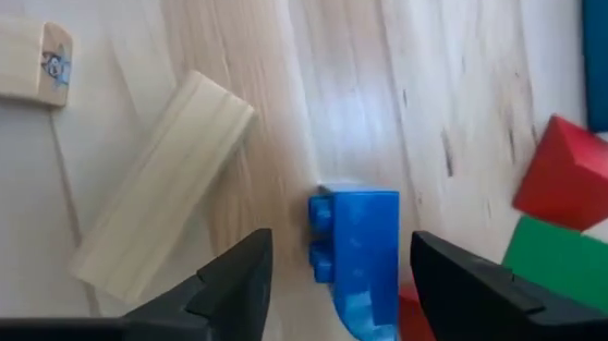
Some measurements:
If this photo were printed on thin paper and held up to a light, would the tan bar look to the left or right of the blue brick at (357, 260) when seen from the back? right
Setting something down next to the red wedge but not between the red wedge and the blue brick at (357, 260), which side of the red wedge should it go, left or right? right
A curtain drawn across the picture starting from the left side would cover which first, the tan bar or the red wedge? the tan bar
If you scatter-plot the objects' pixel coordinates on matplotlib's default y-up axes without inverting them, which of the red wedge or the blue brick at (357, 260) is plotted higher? the blue brick
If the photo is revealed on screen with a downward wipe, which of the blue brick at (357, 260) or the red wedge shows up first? the red wedge
